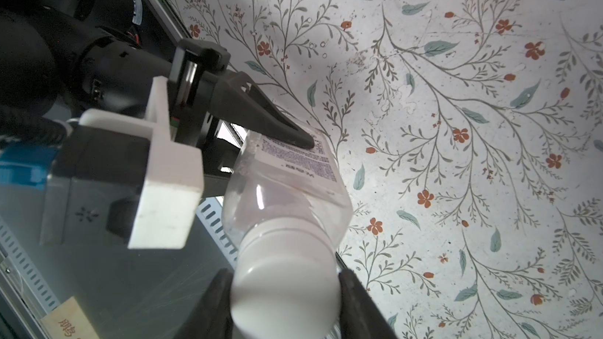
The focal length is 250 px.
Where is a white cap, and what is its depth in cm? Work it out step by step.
Position in the image: (284, 293)
Opposite edges: (232, 284), (339, 284)
Span in pixels = 339 - 232 = 107 px
Physical span ≈ 3.5 cm
Depth = focal length · physical span / span in pixels = 250 · 3.5 / 107 = 8.2 cm
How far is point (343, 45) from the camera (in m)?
0.273
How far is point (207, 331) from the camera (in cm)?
6.6
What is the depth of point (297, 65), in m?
0.287
